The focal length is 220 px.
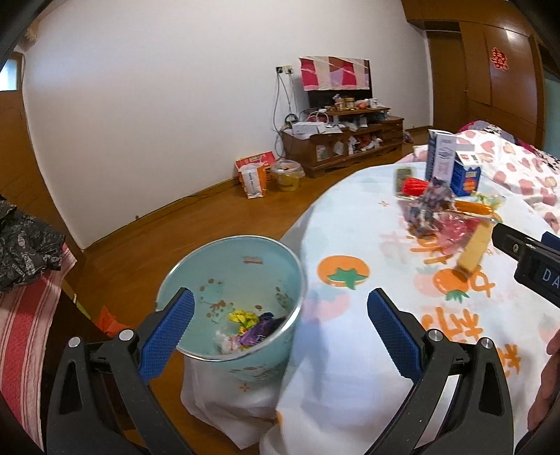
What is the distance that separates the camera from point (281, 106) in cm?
188.1

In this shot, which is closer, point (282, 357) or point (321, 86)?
point (282, 357)

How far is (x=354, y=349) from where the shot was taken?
17.6 cm

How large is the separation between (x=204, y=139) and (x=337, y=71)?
151.0cm

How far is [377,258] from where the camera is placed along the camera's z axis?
0.860 feet

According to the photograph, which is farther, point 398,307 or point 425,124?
point 425,124

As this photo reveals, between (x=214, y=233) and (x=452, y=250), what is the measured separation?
144.0 cm

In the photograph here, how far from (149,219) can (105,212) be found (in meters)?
0.492

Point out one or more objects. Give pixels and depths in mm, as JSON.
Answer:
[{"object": "TV cabinet", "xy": [343, 140], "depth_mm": 1858}, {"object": "light blue trash bin", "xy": [245, 276], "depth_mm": 409}]

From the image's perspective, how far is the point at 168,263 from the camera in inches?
51.55

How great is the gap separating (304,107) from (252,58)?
2.445ft

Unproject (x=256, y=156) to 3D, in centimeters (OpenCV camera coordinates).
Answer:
(-21.7, -68.3, 193.1)

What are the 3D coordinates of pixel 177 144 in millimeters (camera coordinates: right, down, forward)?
(-904, -752, 1644)

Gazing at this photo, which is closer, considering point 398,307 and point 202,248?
point 398,307

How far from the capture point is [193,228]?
1.582 meters

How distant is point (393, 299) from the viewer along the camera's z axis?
0.683ft

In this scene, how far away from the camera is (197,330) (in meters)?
0.344

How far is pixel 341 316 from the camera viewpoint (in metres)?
0.205
